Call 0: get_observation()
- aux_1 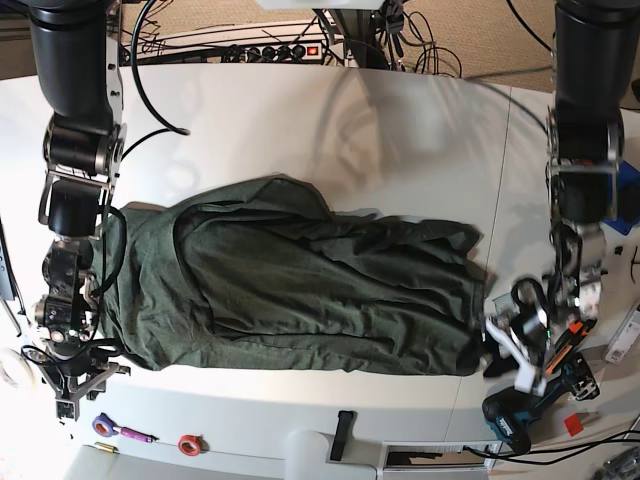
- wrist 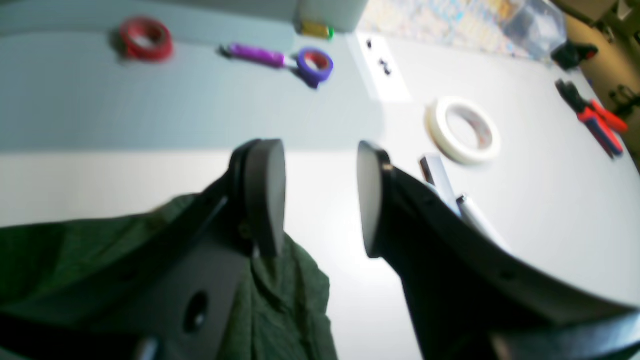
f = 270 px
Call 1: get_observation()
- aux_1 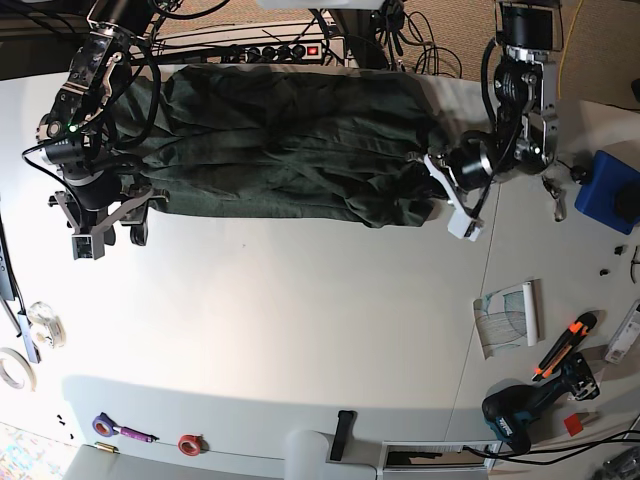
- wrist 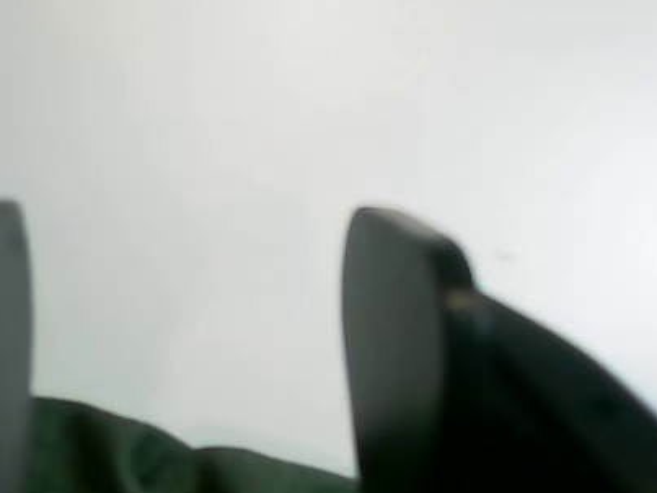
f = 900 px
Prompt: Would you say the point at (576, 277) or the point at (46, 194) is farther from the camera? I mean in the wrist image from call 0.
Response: The point at (576, 277)

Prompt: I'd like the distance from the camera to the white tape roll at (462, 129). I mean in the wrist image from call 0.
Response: 423 mm

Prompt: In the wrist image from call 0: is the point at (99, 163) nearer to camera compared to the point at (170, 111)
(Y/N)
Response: Y

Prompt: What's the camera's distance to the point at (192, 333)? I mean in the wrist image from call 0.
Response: 67 mm

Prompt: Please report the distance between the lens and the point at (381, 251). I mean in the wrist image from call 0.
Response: 97 mm

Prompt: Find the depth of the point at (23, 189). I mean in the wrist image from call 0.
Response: 228 mm

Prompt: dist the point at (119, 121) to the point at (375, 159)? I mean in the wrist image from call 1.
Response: 68 mm

